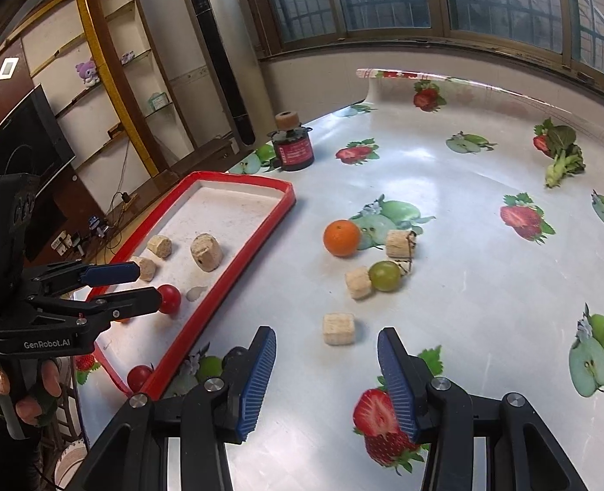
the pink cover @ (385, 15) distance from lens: pink cover not visible
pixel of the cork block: (338, 328)
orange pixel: (342, 237)
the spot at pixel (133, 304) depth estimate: 151mm
